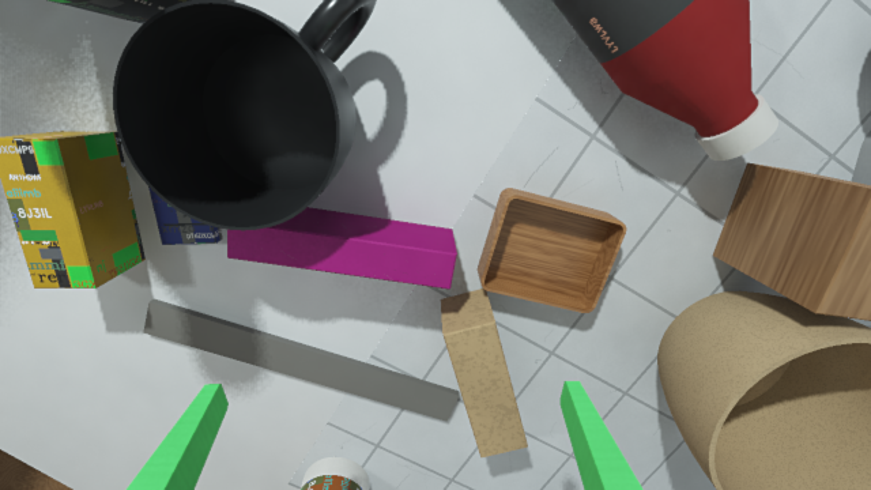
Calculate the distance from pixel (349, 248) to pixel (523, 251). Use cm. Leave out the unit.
10.2
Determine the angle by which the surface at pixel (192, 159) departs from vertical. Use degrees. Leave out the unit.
4
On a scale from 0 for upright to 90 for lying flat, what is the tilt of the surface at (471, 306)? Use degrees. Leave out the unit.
0
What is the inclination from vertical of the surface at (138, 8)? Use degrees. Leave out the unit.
0
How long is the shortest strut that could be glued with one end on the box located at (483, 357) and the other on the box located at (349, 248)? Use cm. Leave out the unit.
2.3
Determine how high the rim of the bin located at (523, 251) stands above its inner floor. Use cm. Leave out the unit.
1.7
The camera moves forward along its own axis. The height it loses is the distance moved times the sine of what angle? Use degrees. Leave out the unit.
71
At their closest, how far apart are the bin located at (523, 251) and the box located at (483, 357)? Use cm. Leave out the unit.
0.6
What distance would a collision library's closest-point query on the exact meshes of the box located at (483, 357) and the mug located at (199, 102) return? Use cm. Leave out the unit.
9.2
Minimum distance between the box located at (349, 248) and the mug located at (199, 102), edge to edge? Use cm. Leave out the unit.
0.5
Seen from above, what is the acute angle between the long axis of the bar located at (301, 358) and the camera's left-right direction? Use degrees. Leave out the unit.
20
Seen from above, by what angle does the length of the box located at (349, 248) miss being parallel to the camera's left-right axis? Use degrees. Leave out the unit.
9
